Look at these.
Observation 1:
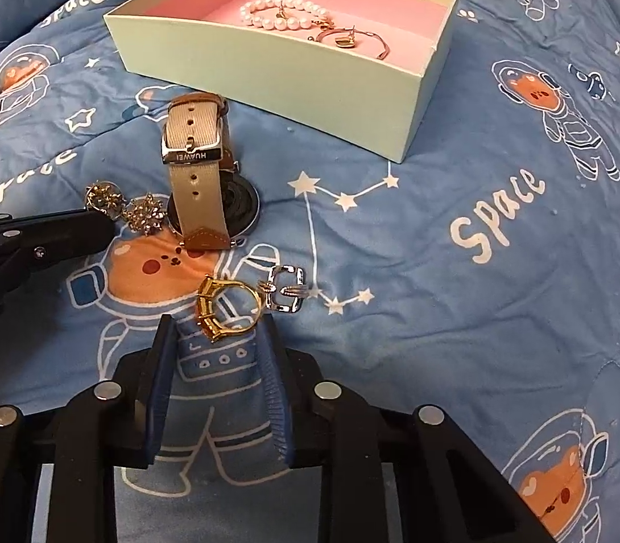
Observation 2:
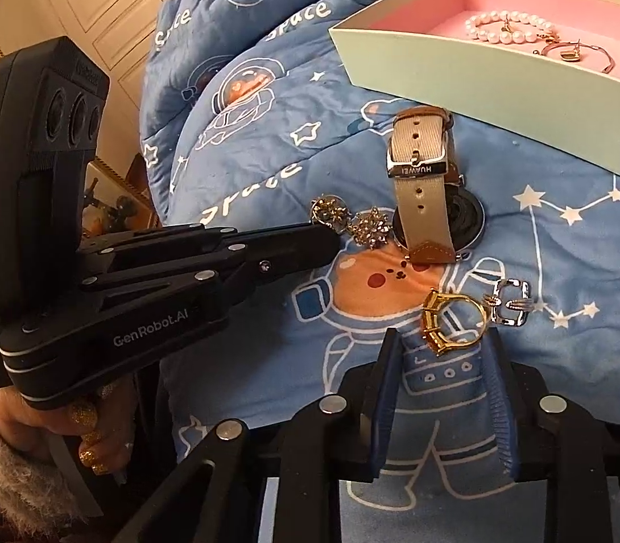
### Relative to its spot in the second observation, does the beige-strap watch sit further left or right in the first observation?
left

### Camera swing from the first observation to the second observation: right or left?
left

